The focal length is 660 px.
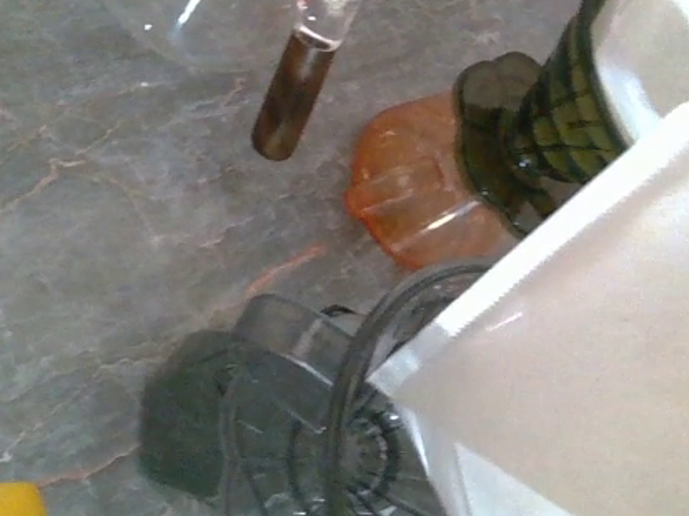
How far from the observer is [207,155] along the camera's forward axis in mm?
328

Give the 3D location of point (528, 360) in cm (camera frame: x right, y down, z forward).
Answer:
(4.3, 2.4, 15.1)

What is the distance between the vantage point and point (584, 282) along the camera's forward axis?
0.502 ft

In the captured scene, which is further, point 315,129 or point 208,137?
point 315,129

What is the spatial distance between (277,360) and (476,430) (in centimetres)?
4.8

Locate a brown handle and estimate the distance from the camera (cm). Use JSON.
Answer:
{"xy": [292, 95], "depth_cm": 28.4}

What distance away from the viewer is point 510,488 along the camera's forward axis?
14.3 centimetres

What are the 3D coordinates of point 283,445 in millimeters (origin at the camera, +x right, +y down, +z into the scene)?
(-19, 60, 208)

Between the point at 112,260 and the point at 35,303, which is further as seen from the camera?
the point at 112,260

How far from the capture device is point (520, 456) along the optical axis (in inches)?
5.72

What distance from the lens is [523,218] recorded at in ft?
0.997

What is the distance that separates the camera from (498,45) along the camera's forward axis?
475mm

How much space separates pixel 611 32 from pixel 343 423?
16.9 cm

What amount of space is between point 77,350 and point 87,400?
0.070 feet

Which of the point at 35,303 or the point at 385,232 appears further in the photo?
the point at 385,232

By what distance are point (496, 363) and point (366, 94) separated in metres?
0.275

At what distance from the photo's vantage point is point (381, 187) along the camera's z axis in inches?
11.94

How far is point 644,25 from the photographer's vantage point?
0.239 meters
